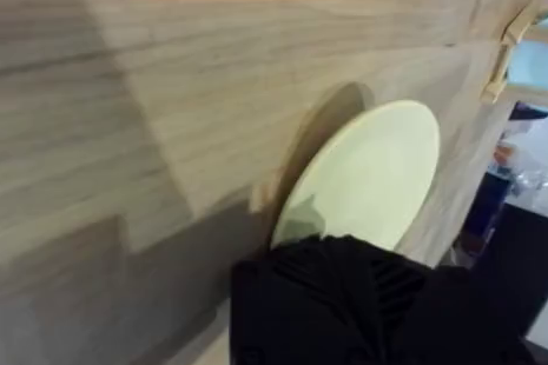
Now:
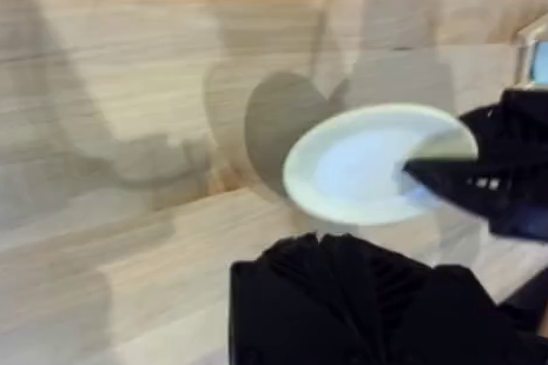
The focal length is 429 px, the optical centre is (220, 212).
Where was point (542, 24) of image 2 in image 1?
[527, 21]
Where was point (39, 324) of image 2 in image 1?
out of view
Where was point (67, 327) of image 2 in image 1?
out of view
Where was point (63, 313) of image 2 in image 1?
out of view
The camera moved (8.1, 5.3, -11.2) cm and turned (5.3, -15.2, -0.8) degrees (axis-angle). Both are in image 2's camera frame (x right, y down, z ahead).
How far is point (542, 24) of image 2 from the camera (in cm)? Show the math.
Same point in image 1: (527, 21)
Lens distortion: small
With the camera's turn undone = (527, 21) rotated by (-5.3, 15.2, 0.8) degrees = (728, 28)
Parallax in x = 728 - 542 = 186 px
Pixels from centre = 728 - 220 = 508 px
Depth = (focal length × move right - pixels from centre × move ahead) / parallax = (429 × 8.1 - 508 × (-11.2)) / 186 = (3474.9 - (-5689.6)) / 186 = 9164.5 / 186 = 49.3 cm
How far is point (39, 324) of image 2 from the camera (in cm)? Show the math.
Same point in image 1: out of view, so can't triangulate
Depth by eye ≈ 25.5 cm
